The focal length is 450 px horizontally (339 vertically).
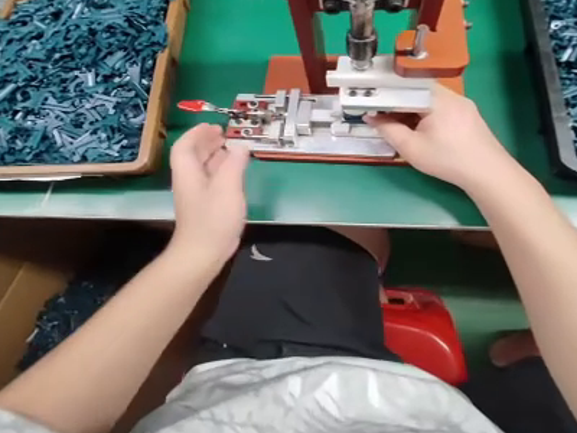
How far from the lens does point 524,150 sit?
0.431m

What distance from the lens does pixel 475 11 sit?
46.9 cm

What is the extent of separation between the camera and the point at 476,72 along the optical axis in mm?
456

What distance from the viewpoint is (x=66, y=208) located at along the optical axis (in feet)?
1.597

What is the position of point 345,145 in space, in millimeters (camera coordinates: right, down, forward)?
(55, -89, 430)

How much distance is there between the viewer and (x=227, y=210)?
36.6 cm

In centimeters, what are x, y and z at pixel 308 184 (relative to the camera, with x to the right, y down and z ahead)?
(2.1, -4.7, 50.2)

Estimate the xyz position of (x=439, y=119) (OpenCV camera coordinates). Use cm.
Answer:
(12.2, -10.2, 35.5)

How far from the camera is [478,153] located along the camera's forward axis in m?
0.358

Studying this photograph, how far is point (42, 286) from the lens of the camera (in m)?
1.050

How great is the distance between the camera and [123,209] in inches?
18.70

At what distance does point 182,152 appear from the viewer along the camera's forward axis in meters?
0.391
